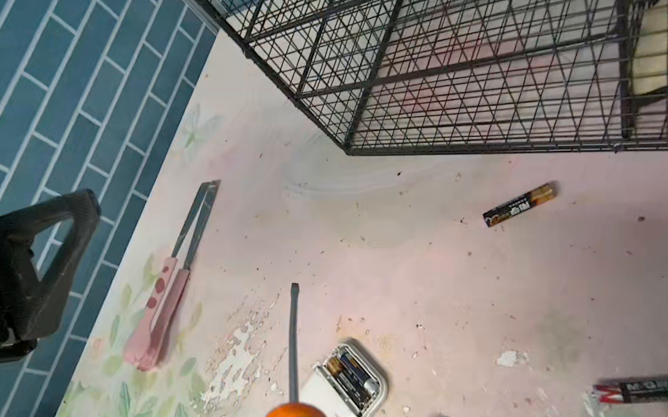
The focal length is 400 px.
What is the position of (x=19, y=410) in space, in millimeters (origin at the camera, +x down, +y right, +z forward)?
(292, -490, 540)

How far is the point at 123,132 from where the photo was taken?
662 mm

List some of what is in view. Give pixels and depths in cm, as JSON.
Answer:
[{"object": "table", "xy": [514, 298], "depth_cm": 27.3}]

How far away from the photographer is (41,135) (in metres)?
0.568

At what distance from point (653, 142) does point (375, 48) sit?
0.265m

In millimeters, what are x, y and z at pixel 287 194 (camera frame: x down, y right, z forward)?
(-11, -52, 443)

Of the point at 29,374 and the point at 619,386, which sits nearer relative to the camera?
the point at 619,386

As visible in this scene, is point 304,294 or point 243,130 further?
point 243,130

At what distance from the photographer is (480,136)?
340 mm

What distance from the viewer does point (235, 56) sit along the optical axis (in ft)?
2.158

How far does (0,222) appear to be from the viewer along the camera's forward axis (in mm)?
180

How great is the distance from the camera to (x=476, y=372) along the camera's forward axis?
0.863 ft

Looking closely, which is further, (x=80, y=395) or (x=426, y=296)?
(x=80, y=395)

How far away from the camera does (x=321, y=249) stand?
1.254 feet

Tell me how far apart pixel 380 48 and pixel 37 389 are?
67.4 cm

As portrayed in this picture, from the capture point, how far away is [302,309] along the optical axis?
0.362m

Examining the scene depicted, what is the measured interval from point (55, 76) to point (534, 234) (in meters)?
0.652

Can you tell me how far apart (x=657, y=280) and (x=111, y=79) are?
71.2 centimetres
